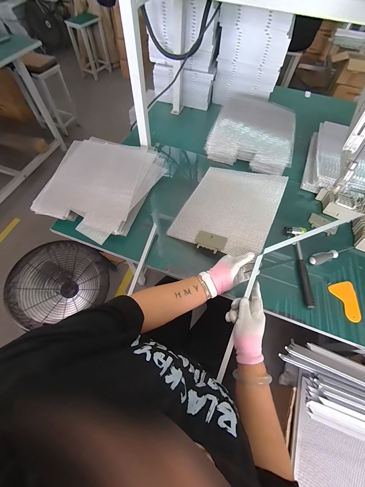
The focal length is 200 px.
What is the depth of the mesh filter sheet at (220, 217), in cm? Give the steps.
Opposite edges: (185, 202), (270, 230)
True size across the line of sight ≈ 28.1 cm
Size in pixels = sqrt((270 - 185)^2 + (230 - 202)^2) = 89 px
Distance from the camera = focal length * true size / size in pixels = 200 * 28.1 / 89 = 63.1 cm
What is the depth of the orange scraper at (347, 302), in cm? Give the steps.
Opposite edges: (333, 283), (359, 322)
True size across the line of sight ≈ 12.6 cm
Size in pixels = sqrt((359 - 333)^2 + (322 - 283)^2) = 47 px
Distance from the camera = focal length * true size / size in pixels = 200 * 12.6 / 47 = 53.6 cm
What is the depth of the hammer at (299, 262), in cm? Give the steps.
Opposite edges: (291, 226), (313, 308)
True size across the line of sight ≈ 24.3 cm
Size in pixels = sqrt((313 - 291)^2 + (308 - 226)^2) = 85 px
Distance from the camera = focal length * true size / size in pixels = 200 * 24.3 / 85 = 57.2 cm
